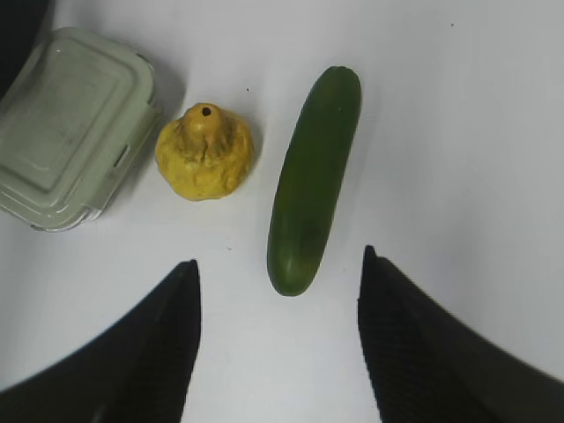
Q1. I need the width of the pear.
A1. About 7.1cm.

Q2. depth from camera for the lunch box
A2. About 30.7cm.

Q3. What is the distance between the camera and the pear?
A3. About 29.0cm.

